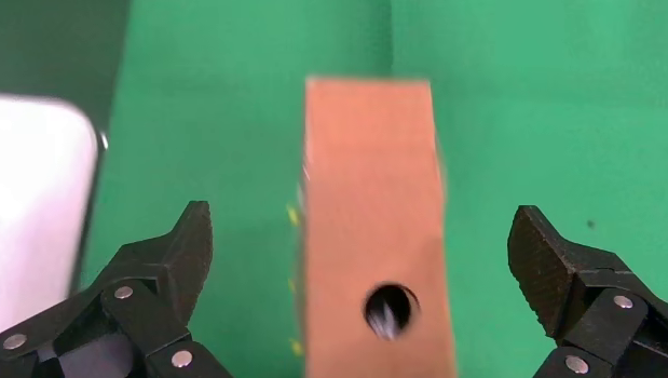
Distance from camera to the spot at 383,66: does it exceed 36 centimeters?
yes
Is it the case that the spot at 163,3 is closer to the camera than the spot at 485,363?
no
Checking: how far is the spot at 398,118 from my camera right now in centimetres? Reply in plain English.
It's roughly 18.6 centimeters from the lens.
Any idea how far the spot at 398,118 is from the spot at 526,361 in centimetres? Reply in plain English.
Roughly 32.0 centimeters in a straight line.
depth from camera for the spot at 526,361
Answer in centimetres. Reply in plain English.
Looks like 40.9 centimeters.
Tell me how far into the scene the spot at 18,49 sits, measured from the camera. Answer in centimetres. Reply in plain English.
The camera is 52.4 centimeters from the spot at 18,49.
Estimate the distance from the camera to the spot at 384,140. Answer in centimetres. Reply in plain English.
18.3 centimeters.
